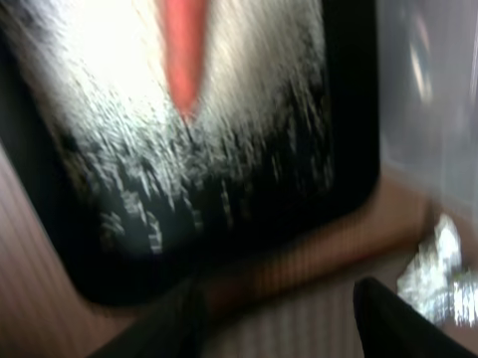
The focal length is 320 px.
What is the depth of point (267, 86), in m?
0.203
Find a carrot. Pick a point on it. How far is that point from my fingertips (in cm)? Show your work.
Where the fingertips would meet: at (273, 294), depth ~ 9.5 cm
Carrot: at (189, 58), depth ~ 17.4 cm
Ahead = object depth - fingertip depth = 17.4 - 9.5 = 7.9 cm
Right of the fingertips ~ -4.6 cm
Down from the fingertips ~ -10.0 cm
Straight-line distance = sqrt(ahead**2 + right**2 + down**2) = sqrt(7.9**2 + (-4.6)**2 + (-10.0)**2) = 13.5 cm
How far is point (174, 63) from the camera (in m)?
0.173
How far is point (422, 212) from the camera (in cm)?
33.0
